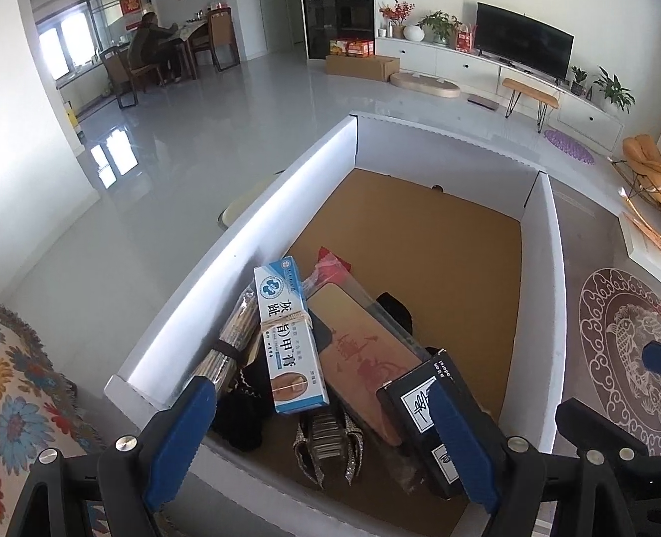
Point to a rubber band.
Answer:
(286, 320)

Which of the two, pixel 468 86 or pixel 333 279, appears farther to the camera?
pixel 468 86

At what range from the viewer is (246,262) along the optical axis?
1.004 ft

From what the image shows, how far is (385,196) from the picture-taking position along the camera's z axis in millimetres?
447

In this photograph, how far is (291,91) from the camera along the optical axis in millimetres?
2388

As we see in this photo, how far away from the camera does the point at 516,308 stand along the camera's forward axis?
319 mm

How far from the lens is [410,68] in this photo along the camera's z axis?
8.037ft

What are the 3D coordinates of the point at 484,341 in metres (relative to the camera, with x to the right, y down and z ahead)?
(0.166, 0.074, 0.295)

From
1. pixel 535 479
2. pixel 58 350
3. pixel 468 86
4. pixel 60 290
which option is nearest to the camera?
pixel 535 479

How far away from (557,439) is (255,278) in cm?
35.7

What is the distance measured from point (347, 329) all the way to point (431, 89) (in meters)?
2.657

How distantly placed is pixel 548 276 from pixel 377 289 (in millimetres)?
188

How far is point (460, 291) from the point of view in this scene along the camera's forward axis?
33.6 cm

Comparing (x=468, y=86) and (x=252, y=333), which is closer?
(x=252, y=333)

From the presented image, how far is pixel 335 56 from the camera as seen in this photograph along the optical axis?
96.78 inches

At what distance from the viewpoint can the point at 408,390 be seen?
0.648 ft

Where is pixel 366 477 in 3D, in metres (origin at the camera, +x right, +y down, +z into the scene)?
(0.032, 0.176, 0.216)

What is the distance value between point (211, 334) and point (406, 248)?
0.821 ft
